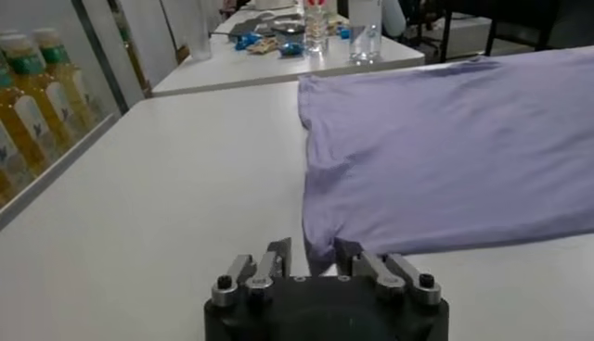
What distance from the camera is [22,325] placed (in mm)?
194

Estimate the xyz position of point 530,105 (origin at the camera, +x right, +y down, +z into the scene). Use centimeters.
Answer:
(27.1, -8.0, 35.4)

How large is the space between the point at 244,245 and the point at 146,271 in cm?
7.2

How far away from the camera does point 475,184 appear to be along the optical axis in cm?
25.5

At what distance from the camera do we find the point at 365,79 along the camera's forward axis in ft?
1.48

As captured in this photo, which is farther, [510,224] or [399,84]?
[399,84]

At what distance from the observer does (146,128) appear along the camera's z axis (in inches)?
16.00

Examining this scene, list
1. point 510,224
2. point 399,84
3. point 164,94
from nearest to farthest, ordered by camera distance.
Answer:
point 510,224 → point 399,84 → point 164,94

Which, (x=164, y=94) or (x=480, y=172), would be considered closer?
(x=480, y=172)

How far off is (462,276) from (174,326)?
18.1 centimetres

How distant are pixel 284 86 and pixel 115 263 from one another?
341 mm

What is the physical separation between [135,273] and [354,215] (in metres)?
0.17

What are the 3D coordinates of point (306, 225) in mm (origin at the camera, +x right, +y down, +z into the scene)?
(5, 40, 235)

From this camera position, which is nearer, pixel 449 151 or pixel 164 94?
pixel 449 151

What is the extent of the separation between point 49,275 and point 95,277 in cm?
3.8

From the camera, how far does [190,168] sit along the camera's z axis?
318 millimetres

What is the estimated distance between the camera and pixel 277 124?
1.240 ft

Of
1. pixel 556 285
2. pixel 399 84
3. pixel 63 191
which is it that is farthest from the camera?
pixel 399 84

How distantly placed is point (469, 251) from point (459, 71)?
0.34 metres

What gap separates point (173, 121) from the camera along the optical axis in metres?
0.41

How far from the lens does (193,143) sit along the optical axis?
361 millimetres

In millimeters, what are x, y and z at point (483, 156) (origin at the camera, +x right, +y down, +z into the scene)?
(173, -16, 285)

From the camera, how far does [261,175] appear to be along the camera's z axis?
29.6cm
